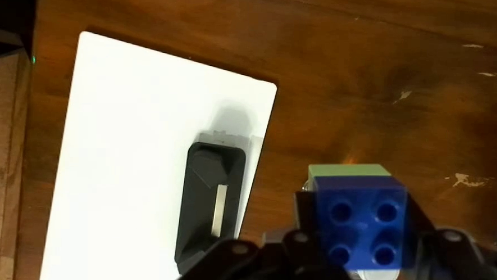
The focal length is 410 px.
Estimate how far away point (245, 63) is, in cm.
43.3
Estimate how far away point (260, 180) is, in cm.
46.0
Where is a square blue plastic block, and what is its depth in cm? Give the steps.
Pixel: (359, 200)
Edge pixels: (360, 176), (361, 269)
Size in pixels = √((361 - 360)² + (269 - 176)²) = 93 px
Physical size ≈ 3.4 cm
Distance from the camera = focal length × physical size / size in pixels = 410 × 3.4 / 93 = 15.0 cm
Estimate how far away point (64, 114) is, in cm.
42.9
